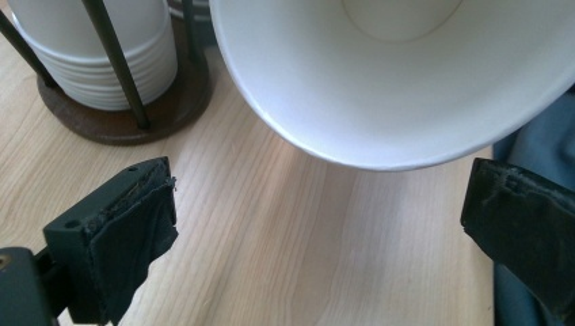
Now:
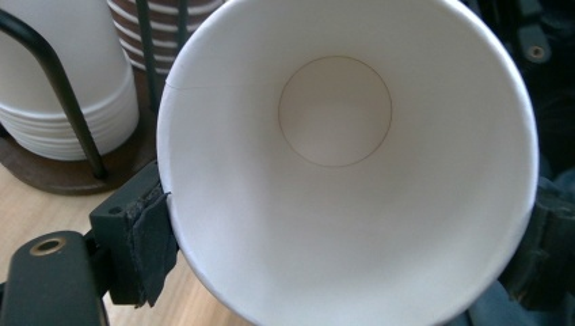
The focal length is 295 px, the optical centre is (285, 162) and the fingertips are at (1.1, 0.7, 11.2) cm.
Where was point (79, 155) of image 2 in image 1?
[123, 104]
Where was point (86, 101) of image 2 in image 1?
[127, 44]
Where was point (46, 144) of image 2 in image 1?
[92, 93]
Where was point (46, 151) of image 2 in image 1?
[92, 100]
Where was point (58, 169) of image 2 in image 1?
[104, 119]
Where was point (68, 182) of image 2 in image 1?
[114, 132]
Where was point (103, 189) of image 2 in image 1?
[148, 139]
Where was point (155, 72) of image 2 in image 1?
[193, 20]
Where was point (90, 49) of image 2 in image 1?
out of view
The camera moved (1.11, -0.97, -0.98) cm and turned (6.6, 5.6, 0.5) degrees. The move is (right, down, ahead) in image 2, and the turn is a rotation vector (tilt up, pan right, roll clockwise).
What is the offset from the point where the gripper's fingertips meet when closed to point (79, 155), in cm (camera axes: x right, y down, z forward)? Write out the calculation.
Match in image 1: (123, 104)
Lens distortion: small
With the camera's turn undone = (123, 104) rotated by (-6.6, -5.6, -0.5) degrees = (86, 138)
Disparity in y = 138 - 155 = -17 px
Pixels from centre = 138 - 162 = -24 px
Depth = (focal length · move down - pixels from centre · move ahead) / disparity = (295 · (-0.97) - (-24) · (-0.98)) / (-17) = (-286.15 - 23.52) / (-17) = -309.67 / (-17) = 18.2 cm
Right of the camera ≈ -12.9 cm
Down from the camera ≈ -0.4 cm
From the fingertips = (right, down, depth) - fingertips = (-12.9, -0.4, 18.2) - (1.1, 0.7, 11.2) = (-14.0, -1.1, 7.0) cm
Is that point where the fingertips would close? no
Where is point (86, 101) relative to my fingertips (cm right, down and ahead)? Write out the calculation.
Match in image 1: (127, 44)
Lens distortion: small
With the camera's turn undone = (127, 44) rotated by (-6.6, -5.6, -0.5) degrees = (94, 78)
Disparity in y = 78 - 101 = -23 px
Pixels from centre = 78 - 162 = -84 px
Depth = (focal length · move down - pixels from centre · move ahead) / disparity = (295 · (-0.97) - (-84) · (-0.98)) / (-23) = (-286.15 - 82.32) / (-23) = -368.47 / (-23) = 16.0 cm
Right of the camera ≈ -11.0 cm
Down from the camera ≈ -3.3 cm
From the fingertips = (right, down, depth) - fingertips = (-11.0, -3.3, 16.0) - (1.1, 0.7, 11.2) = (-12.1, -4.0, 4.8) cm
Is that point where the fingertips would close? no
